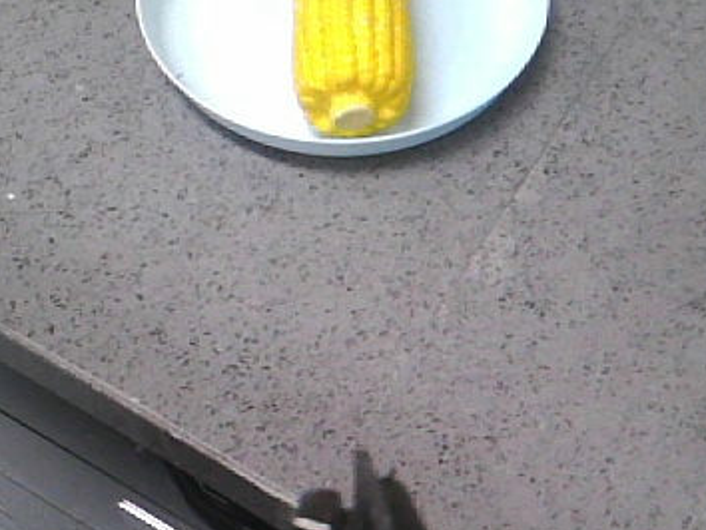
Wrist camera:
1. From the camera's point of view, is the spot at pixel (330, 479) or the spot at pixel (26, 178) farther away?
spot at pixel (26, 178)
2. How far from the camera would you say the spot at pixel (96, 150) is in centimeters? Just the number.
41.8
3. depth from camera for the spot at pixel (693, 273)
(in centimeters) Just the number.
38.6
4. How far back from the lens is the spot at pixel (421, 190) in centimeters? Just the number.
40.8
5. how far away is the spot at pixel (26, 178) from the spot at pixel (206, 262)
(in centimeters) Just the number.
8.8
